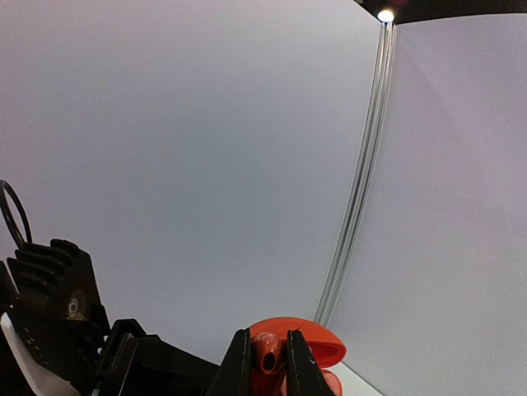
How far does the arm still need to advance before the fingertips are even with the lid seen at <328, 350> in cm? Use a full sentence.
Only counting the approach direction, the lid seen at <328, 350> is forward of the fingertip plane by 0.6 centimetres.
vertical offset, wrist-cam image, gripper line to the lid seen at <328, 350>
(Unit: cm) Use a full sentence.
In the tool frame, the up-or-down offset from the tool line to the lid seen at <328, 350> is 1.6 centimetres down.
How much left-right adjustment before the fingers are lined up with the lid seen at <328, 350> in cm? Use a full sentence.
In the left-right direction, the lid seen at <328, 350> is displaced from the claw by 2.6 centimetres to the right.
